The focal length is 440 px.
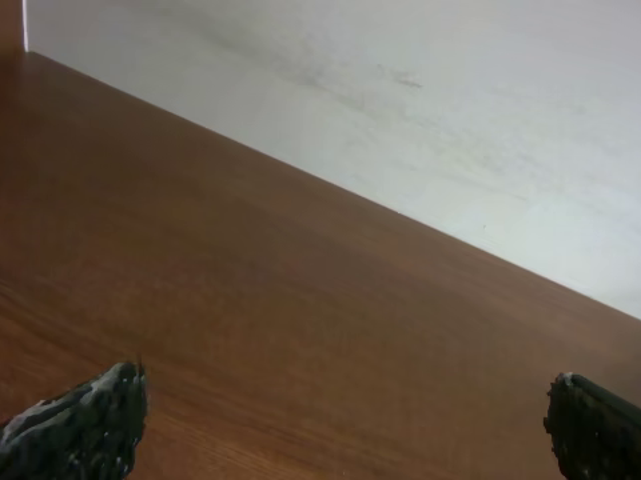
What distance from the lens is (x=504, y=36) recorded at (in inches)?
19.61

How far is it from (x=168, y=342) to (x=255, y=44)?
0.420 metres

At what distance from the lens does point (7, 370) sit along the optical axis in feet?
0.849

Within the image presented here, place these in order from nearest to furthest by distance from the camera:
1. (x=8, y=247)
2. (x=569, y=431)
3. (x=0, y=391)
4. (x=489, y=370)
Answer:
(x=569, y=431) < (x=0, y=391) < (x=8, y=247) < (x=489, y=370)

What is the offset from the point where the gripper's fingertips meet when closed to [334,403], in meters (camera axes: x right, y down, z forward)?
(0.003, 0.084, 0.217)

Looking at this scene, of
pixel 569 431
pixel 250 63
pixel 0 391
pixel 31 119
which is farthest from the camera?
pixel 250 63

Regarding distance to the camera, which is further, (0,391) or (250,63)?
(250,63)

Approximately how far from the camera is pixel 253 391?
0.299 metres

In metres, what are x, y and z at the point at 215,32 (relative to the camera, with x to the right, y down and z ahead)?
(-0.136, -0.272, 0.579)

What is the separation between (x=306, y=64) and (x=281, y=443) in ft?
1.519

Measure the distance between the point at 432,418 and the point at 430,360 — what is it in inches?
2.49

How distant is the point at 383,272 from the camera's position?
0.480m

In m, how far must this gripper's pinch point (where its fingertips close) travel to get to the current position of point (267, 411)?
0.214

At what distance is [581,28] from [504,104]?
116 mm

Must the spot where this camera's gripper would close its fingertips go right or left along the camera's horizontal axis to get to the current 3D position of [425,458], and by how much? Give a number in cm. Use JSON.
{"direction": "right", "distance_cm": 6.6}

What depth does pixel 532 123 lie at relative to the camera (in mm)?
531

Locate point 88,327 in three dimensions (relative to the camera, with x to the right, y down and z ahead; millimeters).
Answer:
(-153, 58, 300)

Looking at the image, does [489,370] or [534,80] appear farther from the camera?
[534,80]

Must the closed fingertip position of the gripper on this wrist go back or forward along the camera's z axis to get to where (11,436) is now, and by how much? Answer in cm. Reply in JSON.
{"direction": "back", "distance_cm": 2.8}

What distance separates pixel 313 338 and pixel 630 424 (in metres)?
0.302

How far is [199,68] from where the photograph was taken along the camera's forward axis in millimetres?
605

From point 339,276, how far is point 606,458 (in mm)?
373

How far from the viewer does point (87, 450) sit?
79mm

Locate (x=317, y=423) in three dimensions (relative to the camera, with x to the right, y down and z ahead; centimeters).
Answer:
(-0.2, 12.4, 29.3)

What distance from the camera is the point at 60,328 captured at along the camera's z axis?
292 mm

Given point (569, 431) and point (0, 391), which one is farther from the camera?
point (0, 391)

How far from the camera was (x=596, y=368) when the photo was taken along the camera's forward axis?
0.461 meters
